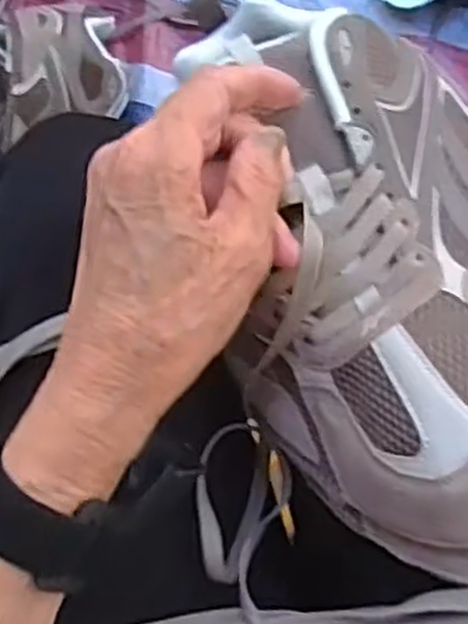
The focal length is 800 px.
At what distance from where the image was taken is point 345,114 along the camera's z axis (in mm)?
331

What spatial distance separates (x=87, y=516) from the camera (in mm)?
284

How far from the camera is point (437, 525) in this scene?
313 millimetres

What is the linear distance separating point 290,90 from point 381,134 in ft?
0.15

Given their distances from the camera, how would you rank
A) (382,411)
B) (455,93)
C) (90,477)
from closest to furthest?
1. (90,477)
2. (382,411)
3. (455,93)

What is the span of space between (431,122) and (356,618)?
0.716 ft

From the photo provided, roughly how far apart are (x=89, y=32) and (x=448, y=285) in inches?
20.94

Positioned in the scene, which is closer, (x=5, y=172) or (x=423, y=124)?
(x=423, y=124)

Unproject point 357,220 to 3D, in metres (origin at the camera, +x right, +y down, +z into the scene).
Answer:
(0.052, -0.039, 0.333)

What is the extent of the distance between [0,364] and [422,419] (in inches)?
7.37

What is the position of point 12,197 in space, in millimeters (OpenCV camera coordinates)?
(-103, -55, 386)

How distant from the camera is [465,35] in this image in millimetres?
788

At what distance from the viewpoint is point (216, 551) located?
37.0cm

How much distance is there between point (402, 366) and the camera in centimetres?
31.5

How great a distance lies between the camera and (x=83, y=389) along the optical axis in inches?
10.80

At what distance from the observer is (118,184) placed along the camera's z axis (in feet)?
0.91

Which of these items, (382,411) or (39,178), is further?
(39,178)

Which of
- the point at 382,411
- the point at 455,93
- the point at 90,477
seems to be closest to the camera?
the point at 90,477

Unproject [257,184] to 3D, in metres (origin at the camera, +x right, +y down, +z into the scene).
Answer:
(0.009, -0.048, 0.295)

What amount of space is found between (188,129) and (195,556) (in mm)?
190

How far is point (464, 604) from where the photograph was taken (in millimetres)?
333

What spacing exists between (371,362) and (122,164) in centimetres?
12.7
